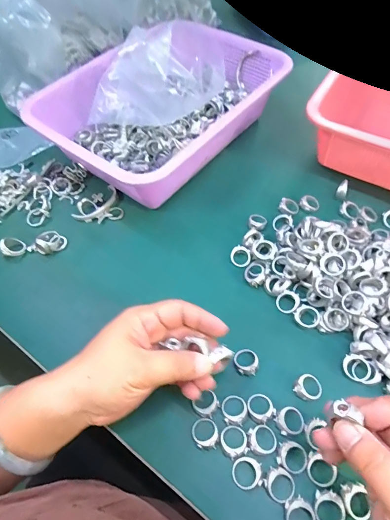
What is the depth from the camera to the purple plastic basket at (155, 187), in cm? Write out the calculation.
Edges: (20, 113), (291, 60)
True size across the line of sight ≈ 36.6 cm
Size in the image = √((291 − 20)² + (113 − 60)²) = 276 px
Focal length ≈ 340 px
Depth = focal length × true size ÷ size in the image = 340 × 36.6 ÷ 276 = 45.1 cm
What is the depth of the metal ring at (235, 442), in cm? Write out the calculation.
Edges: (233, 425), (233, 459)
True size across the line of sight ≈ 2.7 cm
Size in the image = 459 − 425 = 34 px
Depth = focal length × true size ÷ size in the image = 340 × 2.7 ÷ 34 = 27.0 cm
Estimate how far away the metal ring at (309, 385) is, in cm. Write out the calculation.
Edges: (292, 388), (322, 388)
True size across the line of sight ≈ 2.6 cm
Size in the image = 322 − 292 = 30 px
Depth = focal length × true size ÷ size in the image = 340 × 2.6 ÷ 30 = 29.5 cm
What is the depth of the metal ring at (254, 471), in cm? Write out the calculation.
Edges: (246, 456), (246, 490)
True size across the line of sight ≈ 2.6 cm
Size in the image = 490 − 456 = 34 px
Depth = focal length × true size ÷ size in the image = 340 × 2.6 ÷ 34 = 26.0 cm
